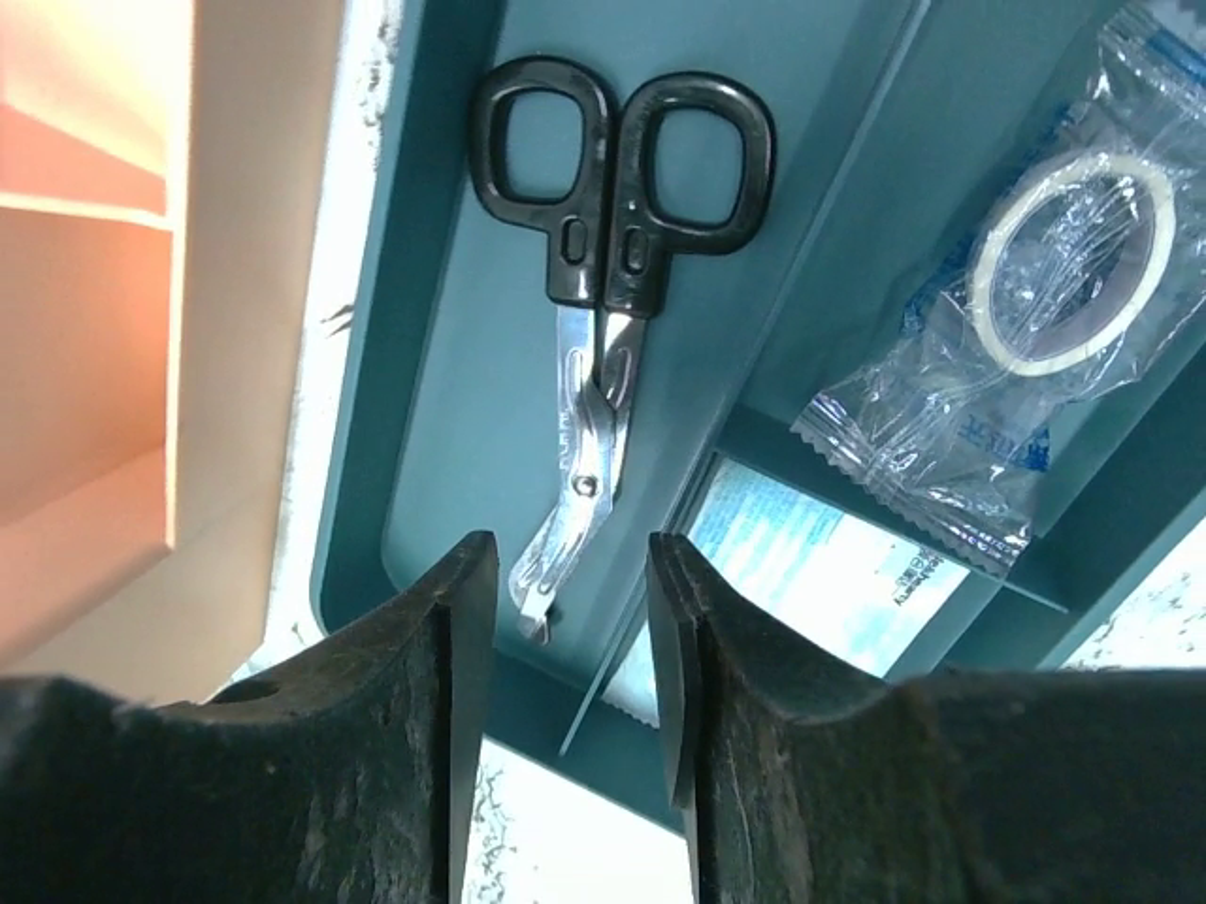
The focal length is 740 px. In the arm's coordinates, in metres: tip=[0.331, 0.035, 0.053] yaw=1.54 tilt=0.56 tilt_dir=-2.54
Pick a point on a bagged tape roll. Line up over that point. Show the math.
Bagged tape roll: pixel (1058, 347)
Spot straight below the gripper: (625, 472)
Offset right in the image ≈ 0.082 m
Offset up in the image ≈ 0.044 m
Image right, in the arm's axes = (cos(yaw), sin(yaw)) = (cos(1.54), sin(1.54)) = (0.031, 1.000)
Image up, in the arm's axes = (-sin(yaw), cos(yaw)) = (-1.000, 0.031)
Move = offset right × image right + offset up × image up = 0.082 × (0.031, 1.000) + 0.044 × (-1.000, 0.031) = (-0.041, 0.083) m
Goal = tip + move = (0.331, 0.035) + (-0.041, 0.083) = (0.290, 0.118) m
Distance to move = √((-0.041)² + 0.083²) = 0.093 m
Lined up before the move (within 0.02 m)? 0.093 ≥ 0.02, so no
